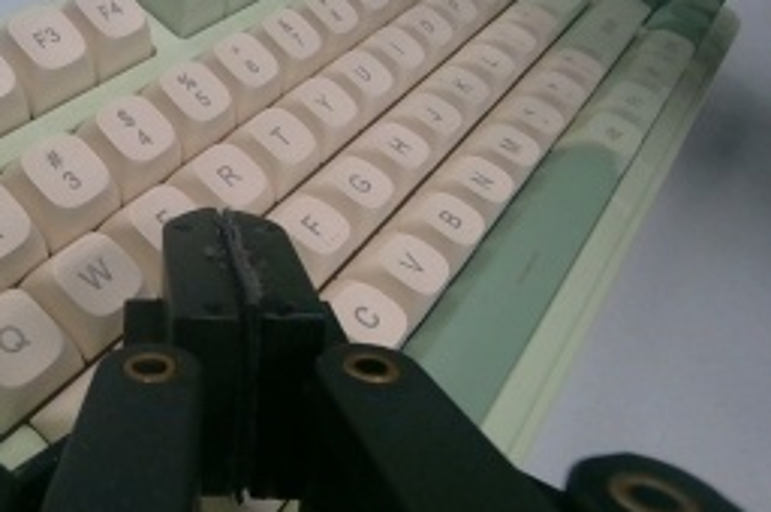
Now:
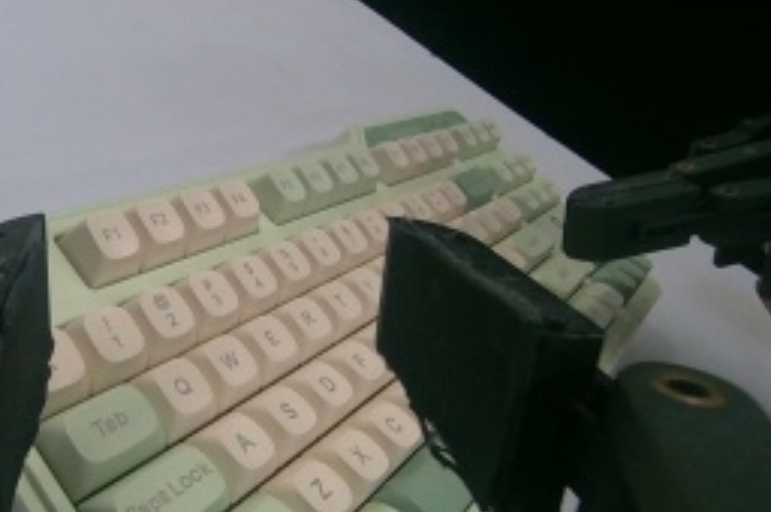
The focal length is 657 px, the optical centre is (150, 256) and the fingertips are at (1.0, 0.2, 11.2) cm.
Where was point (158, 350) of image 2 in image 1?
out of view
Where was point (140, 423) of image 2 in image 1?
out of view
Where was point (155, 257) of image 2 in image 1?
out of view
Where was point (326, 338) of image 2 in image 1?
[260, 201]
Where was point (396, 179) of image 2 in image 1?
out of view
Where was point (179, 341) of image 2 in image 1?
[8, 263]
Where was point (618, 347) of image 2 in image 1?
[690, 109]
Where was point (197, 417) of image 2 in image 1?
[41, 381]
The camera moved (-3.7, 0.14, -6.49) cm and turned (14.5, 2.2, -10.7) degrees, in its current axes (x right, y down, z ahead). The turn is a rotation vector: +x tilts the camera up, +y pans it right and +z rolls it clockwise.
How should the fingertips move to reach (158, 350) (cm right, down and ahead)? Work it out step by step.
In image 1: out of view, so can't triangulate
Estimated depth ≈ 16.5 cm
Right of the camera = (x - centre x) * depth / focal length = (158 - 150) * 16.5 / 657 = 0.2 cm
Down from the camera = (y - centre y) * depth / focal length = (350 - 256) * 16.5 / 657 = 2.4 cm
From the fingertips = (right, down, depth) - fingertips = (0.2, 2.4, 16.5) - (1.0, 0.2, 11.2) = (-0.8, 2.2, 5.3) cm
Between the fingers? no
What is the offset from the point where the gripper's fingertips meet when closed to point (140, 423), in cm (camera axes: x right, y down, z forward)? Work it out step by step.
In image 1: out of view, so can't triangulate
Estimated depth ≈ 14.6 cm
Right of the camera = (x - centre x) * depth / focal length = (140 - 150) * 14.6 / 657 = -0.2 cm
Down from the camera = (y - centre y) * depth / focal length = (423 - 256) * 14.6 / 657 = 3.7 cm
From the fingertips = (right, down, depth) - fingertips = (-0.2, 3.7, 14.6) - (1.0, 0.2, 11.2) = (-1.2, 3.5, 3.4) cm
Between the fingers? no
